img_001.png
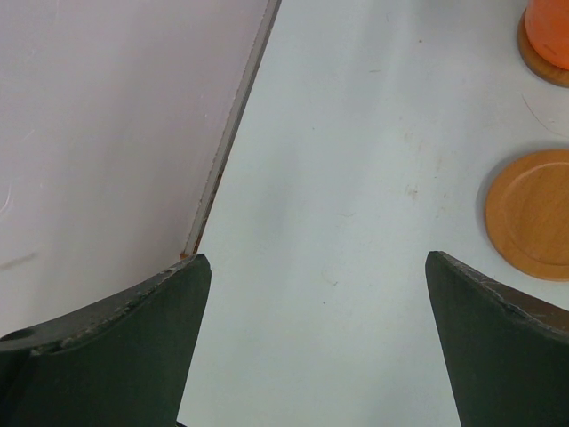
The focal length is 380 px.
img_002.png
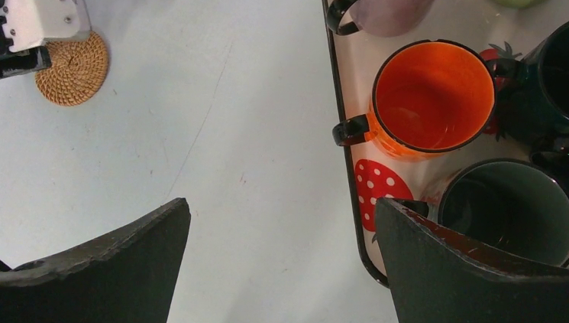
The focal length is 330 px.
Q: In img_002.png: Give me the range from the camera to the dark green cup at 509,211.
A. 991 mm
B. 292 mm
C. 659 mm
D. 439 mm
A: B
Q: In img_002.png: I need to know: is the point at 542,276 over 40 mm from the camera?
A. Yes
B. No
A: A
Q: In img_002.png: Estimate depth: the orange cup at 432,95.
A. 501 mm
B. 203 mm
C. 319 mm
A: C
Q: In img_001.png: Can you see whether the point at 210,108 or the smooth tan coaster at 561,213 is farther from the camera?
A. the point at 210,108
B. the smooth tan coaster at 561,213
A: A
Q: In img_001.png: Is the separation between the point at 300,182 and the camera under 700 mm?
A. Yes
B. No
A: A
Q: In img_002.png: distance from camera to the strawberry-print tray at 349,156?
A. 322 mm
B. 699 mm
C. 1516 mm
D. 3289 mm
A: A
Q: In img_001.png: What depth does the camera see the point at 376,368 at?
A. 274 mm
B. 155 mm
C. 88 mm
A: A
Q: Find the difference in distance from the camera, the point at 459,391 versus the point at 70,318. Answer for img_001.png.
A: 21 mm
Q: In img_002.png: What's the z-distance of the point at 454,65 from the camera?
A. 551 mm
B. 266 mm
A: B
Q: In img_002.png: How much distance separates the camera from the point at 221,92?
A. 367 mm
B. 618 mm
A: A
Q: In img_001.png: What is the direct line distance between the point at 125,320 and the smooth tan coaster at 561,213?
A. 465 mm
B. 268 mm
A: B
